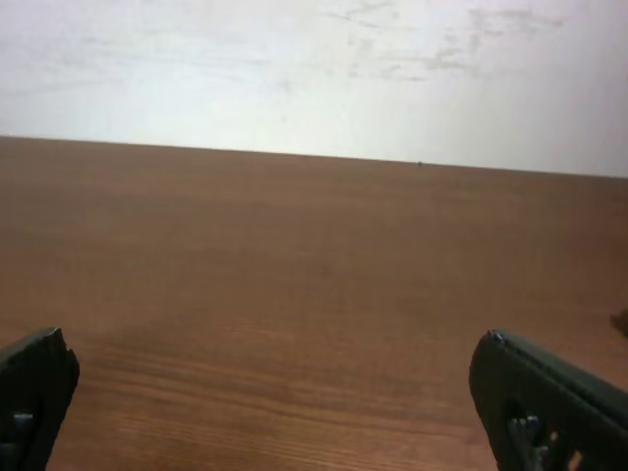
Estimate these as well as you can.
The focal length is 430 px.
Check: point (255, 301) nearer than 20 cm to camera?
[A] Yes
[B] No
B
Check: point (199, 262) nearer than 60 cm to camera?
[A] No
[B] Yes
B
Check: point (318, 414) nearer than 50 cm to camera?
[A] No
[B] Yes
B
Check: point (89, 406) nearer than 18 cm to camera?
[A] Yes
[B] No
B
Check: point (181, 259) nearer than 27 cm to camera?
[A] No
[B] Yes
A
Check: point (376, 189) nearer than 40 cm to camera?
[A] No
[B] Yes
A
